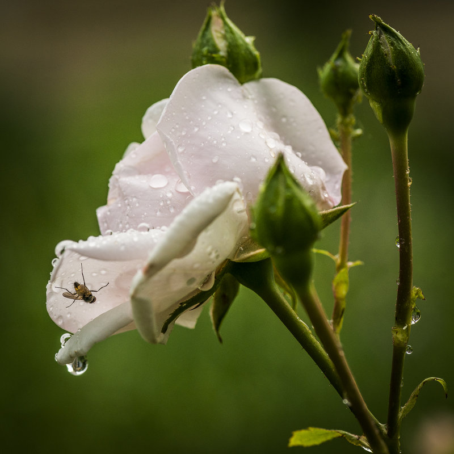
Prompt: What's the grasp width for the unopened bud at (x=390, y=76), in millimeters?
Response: 12

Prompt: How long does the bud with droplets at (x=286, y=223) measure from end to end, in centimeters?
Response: 1.9

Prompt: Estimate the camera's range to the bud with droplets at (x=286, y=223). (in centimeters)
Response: 12.6

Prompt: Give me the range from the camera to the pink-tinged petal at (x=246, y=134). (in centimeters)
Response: 15.5

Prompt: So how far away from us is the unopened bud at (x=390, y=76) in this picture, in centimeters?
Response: 15.1

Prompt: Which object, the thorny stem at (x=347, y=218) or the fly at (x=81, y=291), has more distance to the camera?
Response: thorny stem

